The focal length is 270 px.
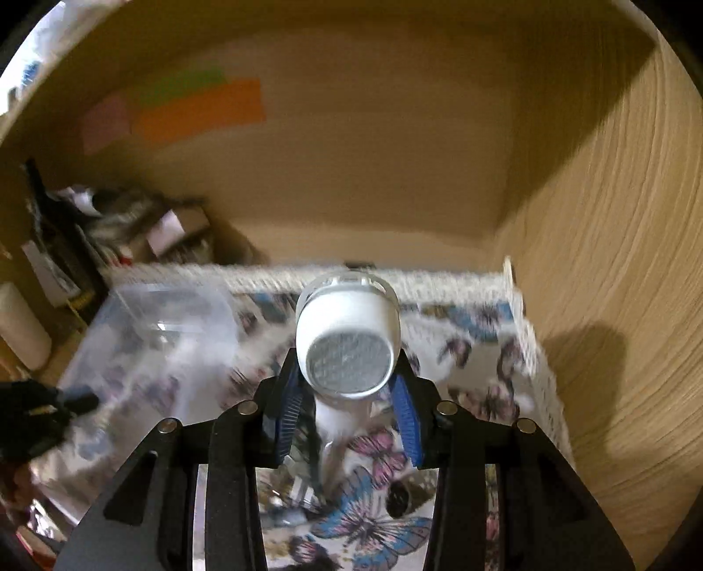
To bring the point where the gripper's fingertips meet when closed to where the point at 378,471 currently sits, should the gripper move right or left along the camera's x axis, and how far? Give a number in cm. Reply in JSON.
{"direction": "right", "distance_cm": 2.6}

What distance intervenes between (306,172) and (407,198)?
13.5cm

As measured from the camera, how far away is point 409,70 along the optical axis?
22.1 cm

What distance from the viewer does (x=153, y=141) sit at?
286 mm

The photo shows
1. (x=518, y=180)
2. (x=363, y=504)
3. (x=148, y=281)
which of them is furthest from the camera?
(x=148, y=281)

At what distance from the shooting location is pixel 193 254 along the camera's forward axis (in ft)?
1.094

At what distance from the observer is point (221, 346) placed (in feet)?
0.905

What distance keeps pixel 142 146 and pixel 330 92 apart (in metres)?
0.300

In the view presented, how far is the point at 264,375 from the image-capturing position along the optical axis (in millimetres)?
252

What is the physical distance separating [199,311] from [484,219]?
40.1 cm

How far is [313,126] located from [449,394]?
329 mm

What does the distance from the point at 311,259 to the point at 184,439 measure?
35.9 cm

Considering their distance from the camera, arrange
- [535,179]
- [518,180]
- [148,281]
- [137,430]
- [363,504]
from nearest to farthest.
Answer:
[363,504]
[137,430]
[535,179]
[518,180]
[148,281]

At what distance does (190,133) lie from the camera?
284 millimetres

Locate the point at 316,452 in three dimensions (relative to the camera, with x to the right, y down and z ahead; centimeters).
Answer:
(-2.3, 13.3, 19.6)

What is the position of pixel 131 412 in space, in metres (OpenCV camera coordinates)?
(-0.229, 0.130, 0.203)

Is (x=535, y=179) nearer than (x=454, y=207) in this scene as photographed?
Yes

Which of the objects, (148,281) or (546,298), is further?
(148,281)

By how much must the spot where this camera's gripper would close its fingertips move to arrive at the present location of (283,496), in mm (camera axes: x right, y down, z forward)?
(-50, 125, 37)

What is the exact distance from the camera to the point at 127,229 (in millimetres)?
280

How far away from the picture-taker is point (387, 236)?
14.84 inches

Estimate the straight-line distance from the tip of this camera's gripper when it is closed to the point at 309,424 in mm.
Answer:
118

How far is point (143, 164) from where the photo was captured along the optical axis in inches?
12.24

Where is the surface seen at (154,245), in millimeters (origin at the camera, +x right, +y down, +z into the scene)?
(-275, -67, 319)

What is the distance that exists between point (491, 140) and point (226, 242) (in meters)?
0.407

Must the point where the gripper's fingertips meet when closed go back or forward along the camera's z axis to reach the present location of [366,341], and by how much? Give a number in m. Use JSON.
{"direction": "back", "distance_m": 0.027}

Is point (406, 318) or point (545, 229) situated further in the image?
point (406, 318)
